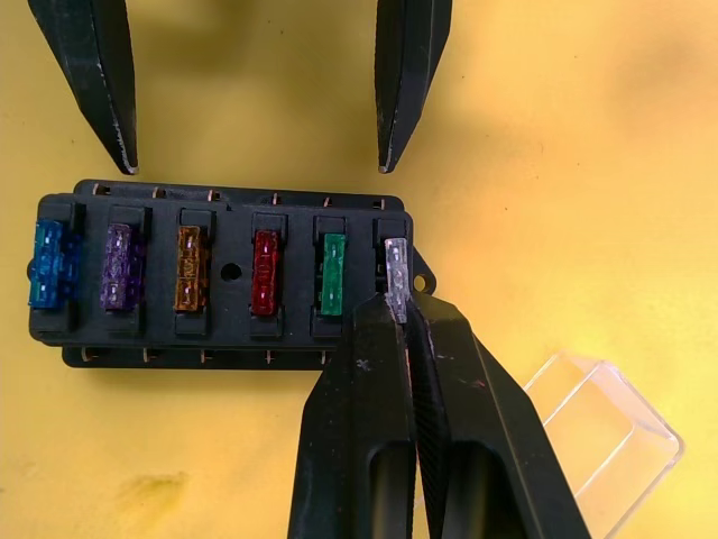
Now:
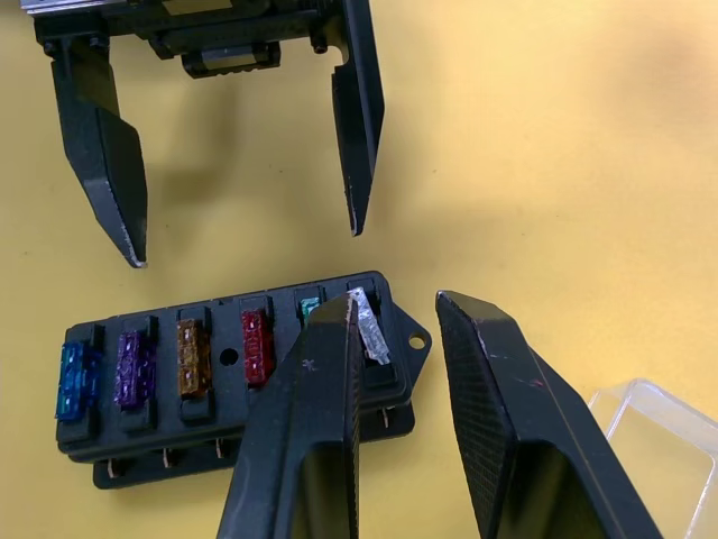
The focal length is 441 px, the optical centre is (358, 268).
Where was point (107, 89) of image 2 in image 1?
out of view
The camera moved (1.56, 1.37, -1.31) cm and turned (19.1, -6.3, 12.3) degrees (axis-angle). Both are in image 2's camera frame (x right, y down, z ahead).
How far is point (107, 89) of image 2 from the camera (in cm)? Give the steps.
Match in image 1: out of view, so can't triangulate
Estimated depth ≈ 14.8 cm
